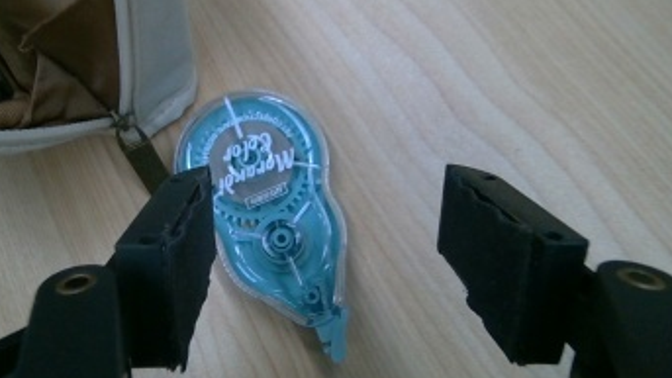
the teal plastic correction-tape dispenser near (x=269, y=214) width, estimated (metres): 0.042
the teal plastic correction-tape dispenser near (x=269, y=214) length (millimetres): 90
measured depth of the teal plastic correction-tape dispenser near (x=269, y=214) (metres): 0.138
